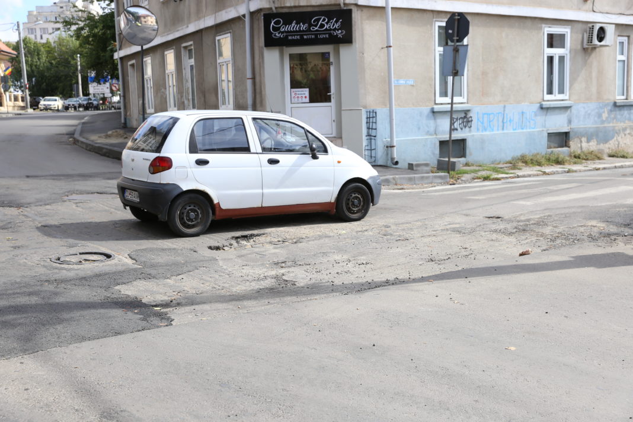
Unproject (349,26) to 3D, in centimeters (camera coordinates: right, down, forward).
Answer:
(82, -453, 1619)

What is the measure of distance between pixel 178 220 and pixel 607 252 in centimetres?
523

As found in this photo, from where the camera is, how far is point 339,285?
6.44 metres

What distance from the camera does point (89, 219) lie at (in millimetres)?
9727

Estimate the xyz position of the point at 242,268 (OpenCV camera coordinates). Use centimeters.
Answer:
(-81, 62, 712)

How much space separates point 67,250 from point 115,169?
28.6 feet

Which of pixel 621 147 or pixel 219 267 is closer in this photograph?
pixel 219 267

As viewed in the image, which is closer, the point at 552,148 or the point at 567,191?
the point at 567,191

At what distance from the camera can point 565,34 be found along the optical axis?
66.9 ft

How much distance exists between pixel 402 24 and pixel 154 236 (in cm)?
1076

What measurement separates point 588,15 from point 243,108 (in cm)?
1134

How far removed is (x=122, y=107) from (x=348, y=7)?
15880 millimetres

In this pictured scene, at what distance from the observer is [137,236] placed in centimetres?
869

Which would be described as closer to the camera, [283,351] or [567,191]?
[283,351]

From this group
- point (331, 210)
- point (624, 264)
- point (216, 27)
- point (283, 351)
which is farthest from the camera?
point (216, 27)

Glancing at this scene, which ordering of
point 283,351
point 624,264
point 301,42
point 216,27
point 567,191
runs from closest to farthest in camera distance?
point 283,351
point 624,264
point 567,191
point 301,42
point 216,27

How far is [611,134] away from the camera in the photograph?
862 inches

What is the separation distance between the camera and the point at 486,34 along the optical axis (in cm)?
1859

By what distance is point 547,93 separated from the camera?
66.9 feet

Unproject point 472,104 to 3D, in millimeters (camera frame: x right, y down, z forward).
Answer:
(4403, -2999, 18547)

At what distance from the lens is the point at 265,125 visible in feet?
30.1

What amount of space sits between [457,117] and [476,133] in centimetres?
87

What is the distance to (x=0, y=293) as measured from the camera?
232 inches
